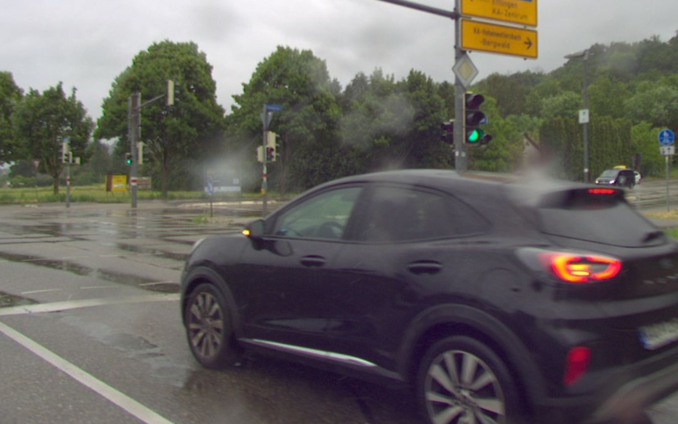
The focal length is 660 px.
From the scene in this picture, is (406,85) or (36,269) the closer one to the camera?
(36,269)

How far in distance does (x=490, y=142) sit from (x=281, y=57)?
2454 centimetres

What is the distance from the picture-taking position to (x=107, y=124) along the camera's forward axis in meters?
49.4

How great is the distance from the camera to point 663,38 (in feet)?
75.6

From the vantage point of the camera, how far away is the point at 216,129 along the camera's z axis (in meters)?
52.5

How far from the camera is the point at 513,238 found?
3386 mm

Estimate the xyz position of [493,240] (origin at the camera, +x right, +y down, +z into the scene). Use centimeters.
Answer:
(80, 14, 339)

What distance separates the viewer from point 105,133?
50.5m

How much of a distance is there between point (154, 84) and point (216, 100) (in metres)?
7.43

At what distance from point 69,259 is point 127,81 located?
3929 centimetres

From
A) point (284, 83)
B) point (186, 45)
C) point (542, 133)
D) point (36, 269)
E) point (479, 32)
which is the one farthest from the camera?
point (542, 133)

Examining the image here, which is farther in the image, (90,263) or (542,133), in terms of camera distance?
(542,133)

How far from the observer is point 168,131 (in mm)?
48831

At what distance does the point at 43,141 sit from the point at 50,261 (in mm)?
45268

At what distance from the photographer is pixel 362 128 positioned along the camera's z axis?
5286cm

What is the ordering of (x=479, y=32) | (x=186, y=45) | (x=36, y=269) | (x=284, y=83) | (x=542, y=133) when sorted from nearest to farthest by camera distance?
1. (x=36, y=269)
2. (x=479, y=32)
3. (x=284, y=83)
4. (x=186, y=45)
5. (x=542, y=133)

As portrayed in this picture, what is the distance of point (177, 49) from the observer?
52223 millimetres

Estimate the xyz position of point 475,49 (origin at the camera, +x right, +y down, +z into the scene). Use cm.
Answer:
(312, -359, 1460)

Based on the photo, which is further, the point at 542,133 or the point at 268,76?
the point at 542,133

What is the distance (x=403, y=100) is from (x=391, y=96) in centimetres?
120

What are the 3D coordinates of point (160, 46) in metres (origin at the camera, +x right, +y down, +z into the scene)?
(-13.81, -12.55, 51.82)

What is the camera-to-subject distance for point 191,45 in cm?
5377

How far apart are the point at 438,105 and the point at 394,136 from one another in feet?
14.9
